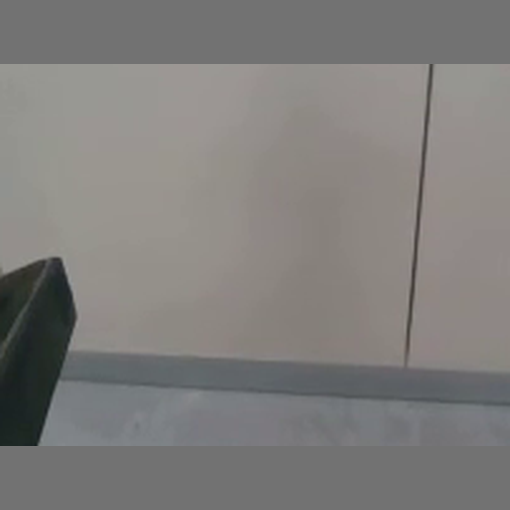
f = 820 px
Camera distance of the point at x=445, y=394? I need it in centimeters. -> Around 97.0 cm.
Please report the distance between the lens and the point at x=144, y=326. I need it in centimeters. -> Around 87.3 cm.
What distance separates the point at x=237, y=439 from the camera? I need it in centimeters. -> Around 95.4 cm.
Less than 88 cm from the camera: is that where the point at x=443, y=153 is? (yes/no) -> Yes.
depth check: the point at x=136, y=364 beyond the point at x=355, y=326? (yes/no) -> Yes.
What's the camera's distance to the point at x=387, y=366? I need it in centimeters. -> Around 87.7 cm.
